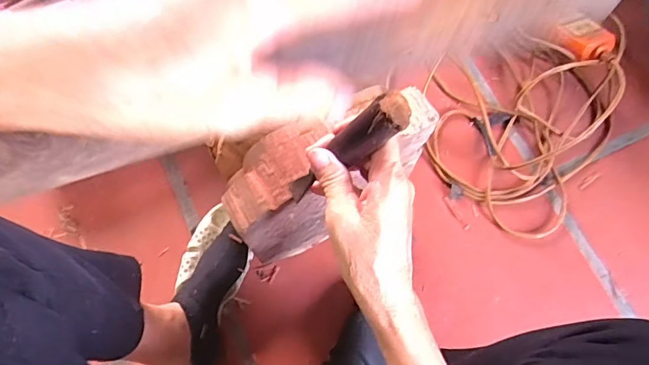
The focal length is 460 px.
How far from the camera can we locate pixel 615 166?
72.8cm

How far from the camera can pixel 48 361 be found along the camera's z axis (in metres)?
0.324

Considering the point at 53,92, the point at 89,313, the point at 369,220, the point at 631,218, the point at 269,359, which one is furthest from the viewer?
the point at 631,218

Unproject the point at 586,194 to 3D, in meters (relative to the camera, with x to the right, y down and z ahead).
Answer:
(0.407, 0.018, 0.722)

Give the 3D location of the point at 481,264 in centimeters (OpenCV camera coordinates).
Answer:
(23.1, 12.0, 68.4)

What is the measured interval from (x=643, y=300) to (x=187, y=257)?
68.1 cm

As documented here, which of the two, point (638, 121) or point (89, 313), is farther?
point (638, 121)

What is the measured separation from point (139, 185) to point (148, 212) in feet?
0.168

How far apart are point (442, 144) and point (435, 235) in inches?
5.78

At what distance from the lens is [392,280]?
0.314 meters

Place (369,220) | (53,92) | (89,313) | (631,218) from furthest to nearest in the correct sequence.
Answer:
1. (631,218)
2. (89,313)
3. (369,220)
4. (53,92)

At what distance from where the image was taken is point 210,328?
23.78 inches

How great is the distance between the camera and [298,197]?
401 mm

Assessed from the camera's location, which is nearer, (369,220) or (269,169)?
(369,220)

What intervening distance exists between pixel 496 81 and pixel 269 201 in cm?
51.7

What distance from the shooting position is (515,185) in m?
0.712

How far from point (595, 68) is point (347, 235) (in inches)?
24.09

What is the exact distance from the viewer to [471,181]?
0.719 m

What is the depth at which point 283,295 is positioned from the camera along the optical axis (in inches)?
26.10

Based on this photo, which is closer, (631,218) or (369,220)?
(369,220)

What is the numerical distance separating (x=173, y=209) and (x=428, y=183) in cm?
39.0

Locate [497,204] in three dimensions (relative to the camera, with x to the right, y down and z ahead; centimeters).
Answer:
(26.0, 3.3, 70.0)

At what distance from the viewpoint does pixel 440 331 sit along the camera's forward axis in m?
0.662
